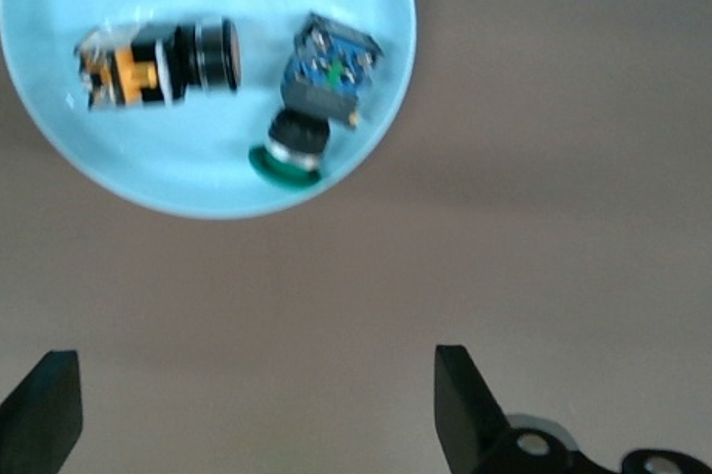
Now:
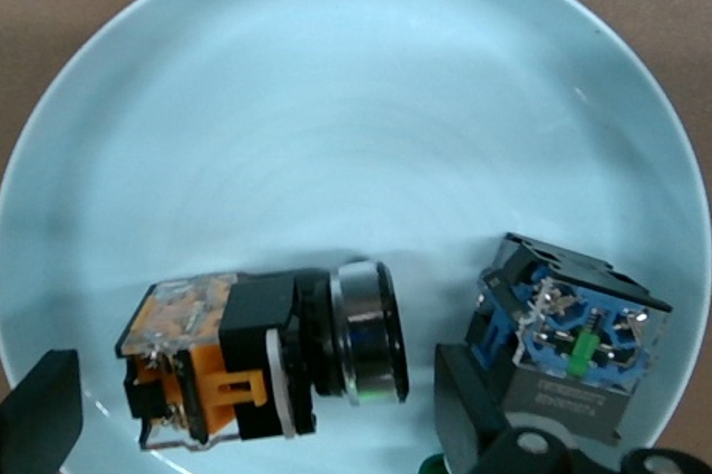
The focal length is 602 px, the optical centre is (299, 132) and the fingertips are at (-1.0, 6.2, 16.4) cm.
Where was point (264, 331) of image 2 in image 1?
[154, 40]
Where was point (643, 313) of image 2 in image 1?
[368, 56]
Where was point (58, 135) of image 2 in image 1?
out of view
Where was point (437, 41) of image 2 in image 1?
out of view
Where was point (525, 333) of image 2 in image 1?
[303, 61]
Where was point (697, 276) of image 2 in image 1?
[408, 41]
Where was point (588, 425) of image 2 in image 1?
[335, 115]
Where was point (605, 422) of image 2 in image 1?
[344, 115]
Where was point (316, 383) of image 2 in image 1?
[187, 82]
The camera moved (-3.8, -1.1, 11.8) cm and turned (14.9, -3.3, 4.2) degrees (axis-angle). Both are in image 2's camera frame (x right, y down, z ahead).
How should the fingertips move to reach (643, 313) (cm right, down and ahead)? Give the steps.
In image 1: (368, 56)
Lens distortion: small
With the camera's turn undone = (368, 56) rotated by (-14.9, 3.3, -4.2) degrees = (404, 207)
Shift in x = 404 - 643 = -239 px
Pixels from centre = 404 - 299 = 105 px
Depth = (focal length · move right - pixels from centre · move ahead) / shift = (602 · (-3.8) - 105 · 11.8) / (-239) = (-2287.6 - 1239) / (-239) = -3526.6 / (-239) = 14.8 cm
Right of the camera ≈ 8.6 cm
Down from the camera ≈ 4.5 cm
From the fingertips = (right, down, depth) - fingertips = (8.6, 4.5, 14.8) - (-1.0, 6.2, 16.4) = (9.6, -1.7, -1.6) cm
Between the fingers? no
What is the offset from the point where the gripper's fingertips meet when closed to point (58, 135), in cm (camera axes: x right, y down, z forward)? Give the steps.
In image 1: out of view, so can't triangulate
Estimated depth ≈ 15.1 cm
Right of the camera = (x - centre x) · depth / focal length = (58 - 299) · 15.1 / 602 = -6.0 cm
Down from the camera = (y - centre y) · depth / focal length = (135 - 132) · 15.1 / 602 = 0.1 cm
From the fingertips = (right, down, depth) - fingertips = (-6.0, 0.1, 15.1) - (-1.0, 6.2, 16.4) = (-5.0, -6.1, -1.3) cm
Between the fingers? no
